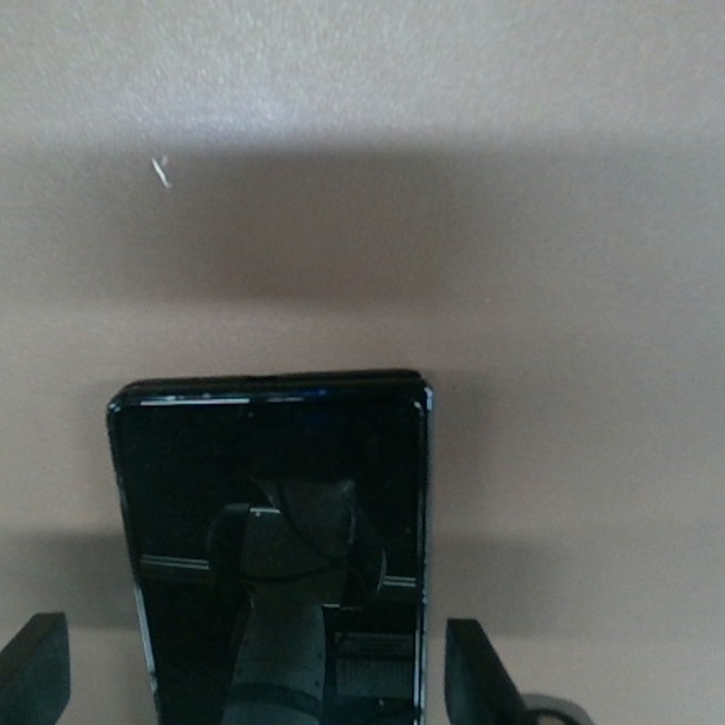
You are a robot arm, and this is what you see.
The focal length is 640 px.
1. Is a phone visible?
yes
